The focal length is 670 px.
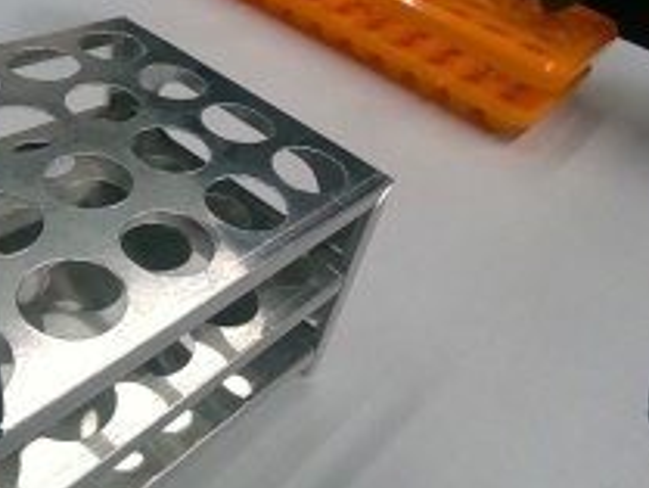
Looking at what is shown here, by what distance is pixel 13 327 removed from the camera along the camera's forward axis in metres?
0.105

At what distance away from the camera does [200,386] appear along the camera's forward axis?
0.475 ft

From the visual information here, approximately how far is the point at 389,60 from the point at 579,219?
13.3 cm

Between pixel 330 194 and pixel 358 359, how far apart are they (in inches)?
3.25

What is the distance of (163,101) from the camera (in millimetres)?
170

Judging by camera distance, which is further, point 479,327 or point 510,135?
point 510,135

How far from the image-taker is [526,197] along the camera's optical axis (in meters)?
0.332

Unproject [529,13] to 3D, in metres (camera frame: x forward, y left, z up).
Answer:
(0.393, -0.115, 0.130)

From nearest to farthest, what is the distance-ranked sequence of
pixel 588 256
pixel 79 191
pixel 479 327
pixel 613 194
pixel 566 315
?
pixel 79 191 < pixel 479 327 < pixel 566 315 < pixel 588 256 < pixel 613 194

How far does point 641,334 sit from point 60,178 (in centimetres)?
23.3

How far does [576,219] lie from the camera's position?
0.330 metres

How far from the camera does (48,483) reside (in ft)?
0.380

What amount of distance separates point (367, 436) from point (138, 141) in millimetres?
110

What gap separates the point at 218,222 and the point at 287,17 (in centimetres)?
30.7

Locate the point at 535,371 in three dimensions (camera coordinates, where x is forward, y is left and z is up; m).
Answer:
(0.244, -0.074, -0.045)

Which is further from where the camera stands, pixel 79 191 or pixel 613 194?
pixel 613 194

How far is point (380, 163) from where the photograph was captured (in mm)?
322

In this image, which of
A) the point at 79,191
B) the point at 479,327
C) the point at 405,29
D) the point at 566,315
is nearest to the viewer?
the point at 79,191

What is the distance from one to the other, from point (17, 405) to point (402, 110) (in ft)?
0.988

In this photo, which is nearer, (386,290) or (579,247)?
(386,290)

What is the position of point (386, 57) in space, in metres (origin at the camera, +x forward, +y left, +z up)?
(0.380, -0.034, 0.104)

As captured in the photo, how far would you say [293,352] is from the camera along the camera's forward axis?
0.656 ft

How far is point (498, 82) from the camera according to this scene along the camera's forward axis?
36.2cm
